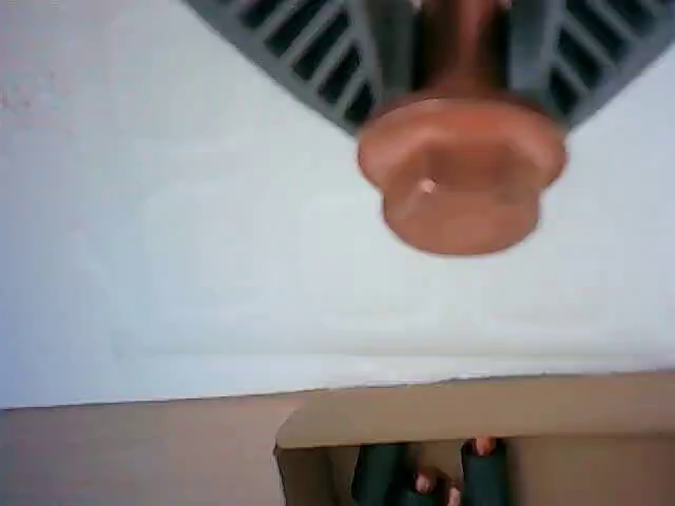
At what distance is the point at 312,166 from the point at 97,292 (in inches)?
6.39

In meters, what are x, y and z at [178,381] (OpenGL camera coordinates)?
(-0.096, -0.088, -0.314)

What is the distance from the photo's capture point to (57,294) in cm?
30.7

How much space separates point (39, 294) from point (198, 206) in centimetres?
11.3

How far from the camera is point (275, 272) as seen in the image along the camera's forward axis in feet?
1.043

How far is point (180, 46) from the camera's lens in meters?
0.295

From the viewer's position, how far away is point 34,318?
30.1cm

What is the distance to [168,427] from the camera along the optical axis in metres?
0.310

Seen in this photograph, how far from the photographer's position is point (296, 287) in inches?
12.53

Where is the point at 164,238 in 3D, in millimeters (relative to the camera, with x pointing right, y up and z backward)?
(-108, 5, -320)

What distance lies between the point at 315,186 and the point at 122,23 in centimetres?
15.4

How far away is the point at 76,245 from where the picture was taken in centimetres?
31.6

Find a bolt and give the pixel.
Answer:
(461, 174)

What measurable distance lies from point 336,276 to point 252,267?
56 millimetres

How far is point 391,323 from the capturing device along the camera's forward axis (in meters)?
0.316
